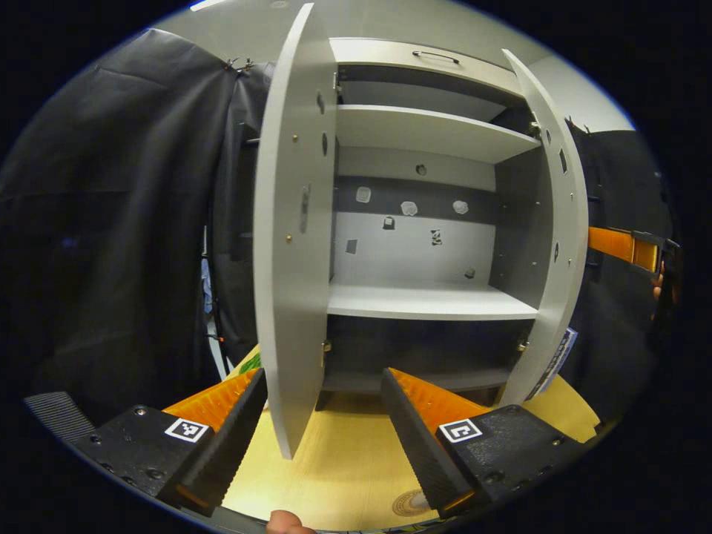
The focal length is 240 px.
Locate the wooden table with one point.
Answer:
(334, 460)

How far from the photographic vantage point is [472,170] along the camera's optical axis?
0.597m

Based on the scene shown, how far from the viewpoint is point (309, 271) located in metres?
0.244

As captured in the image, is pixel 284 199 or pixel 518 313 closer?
pixel 284 199

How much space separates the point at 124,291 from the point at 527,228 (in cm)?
102.4

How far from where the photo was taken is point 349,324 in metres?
0.666

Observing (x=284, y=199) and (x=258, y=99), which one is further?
(x=258, y=99)

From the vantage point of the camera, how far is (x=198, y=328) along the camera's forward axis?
2.256 ft

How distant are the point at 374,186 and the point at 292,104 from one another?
1.687 ft

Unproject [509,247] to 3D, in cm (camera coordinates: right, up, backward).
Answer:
(41.2, 6.0, -53.4)

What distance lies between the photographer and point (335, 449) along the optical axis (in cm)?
34.0

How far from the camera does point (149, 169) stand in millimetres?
404

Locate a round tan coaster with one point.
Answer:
[409, 503]

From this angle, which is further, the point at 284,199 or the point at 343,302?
the point at 343,302

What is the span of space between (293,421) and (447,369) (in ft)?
1.289

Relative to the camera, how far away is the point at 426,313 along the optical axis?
0.390 metres

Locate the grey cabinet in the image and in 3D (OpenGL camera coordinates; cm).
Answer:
(423, 300), at (14.0, -7.7, -46.8)

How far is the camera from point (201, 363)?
0.693m

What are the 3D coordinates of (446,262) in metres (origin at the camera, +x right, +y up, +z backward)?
(0.265, 0.016, -0.655)

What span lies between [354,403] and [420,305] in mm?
328
